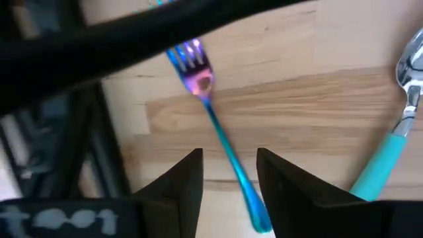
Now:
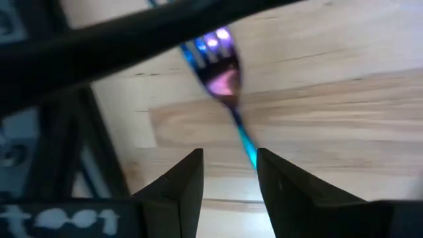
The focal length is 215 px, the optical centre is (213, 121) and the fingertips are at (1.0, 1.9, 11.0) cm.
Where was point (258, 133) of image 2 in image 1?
[227, 122]
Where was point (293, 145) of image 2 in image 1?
[253, 131]
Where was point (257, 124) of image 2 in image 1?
[225, 114]
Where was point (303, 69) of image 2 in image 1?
[255, 73]
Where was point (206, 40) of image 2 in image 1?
[186, 50]
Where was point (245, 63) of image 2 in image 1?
[214, 69]
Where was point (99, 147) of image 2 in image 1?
[105, 134]
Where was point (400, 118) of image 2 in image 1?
[327, 108]
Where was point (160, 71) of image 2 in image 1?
[154, 73]
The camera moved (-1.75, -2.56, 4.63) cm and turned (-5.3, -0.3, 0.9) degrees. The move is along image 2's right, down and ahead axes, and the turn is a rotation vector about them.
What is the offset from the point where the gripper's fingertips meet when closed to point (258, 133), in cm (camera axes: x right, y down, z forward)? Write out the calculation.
Same point in image 1: (227, 122)
Lens distortion: small
Corrected for the turn = (227, 122) rotated by (5.3, 0.3, -0.9) degrees = (228, 102)
Shift in y = 102 - 133 = -31 px
Pixels from centre = 102 - 121 = -19 px
Depth = (focal length * move down - pixels from centre * move ahead) / shift = (215 * (-2.56) - (-19) * 4.63) / (-31) = (-550.4 - (-87.97)) / (-31) = -462.43 / (-31) = 14.9 cm
Right of the camera = (x - centre x) * depth / focal length = (258 - 213) * 14.9 / 215 = 3.1 cm
Down from the camera = (y - centre y) * depth / focal length = (133 - 121) * 14.9 / 215 = 0.8 cm
From the fingertips = (right, down, depth) - fingertips = (3.1, 0.8, 14.9) - (1.0, 1.9, 11.0) = (2.1, -1.1, 3.9) cm
Between the fingers? no
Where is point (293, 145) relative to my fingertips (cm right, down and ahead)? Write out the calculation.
Same point in image 1: (253, 131)
Lens distortion: small
Corrected for the turn = (253, 131) rotated by (5.3, 0.3, -0.9) degrees = (254, 110)
Shift in x = 254 - 293 = -39 px
Pixels from centre = 254 - 213 = 41 px
Depth = (focal length * move right - pixels from centre * move ahead) / shift = (215 * (-1.75) - 41 * 4.63) / (-39) = (-376.25 - 189.83) / (-39) = -566.08 / (-39) = 14.5 cm
Right of the camera = (x - centre x) * depth / focal length = (293 - 213) * 14.5 / 215 = 5.4 cm
Down from the camera = (y - centre y) * depth / focal length = (145 - 121) * 14.5 / 215 = 1.6 cm
From the fingertips = (right, down, depth) - fingertips = (5.4, 1.6, 14.5) - (1.0, 1.9, 11.0) = (4.4, -0.3, 3.5) cm
Between the fingers? no
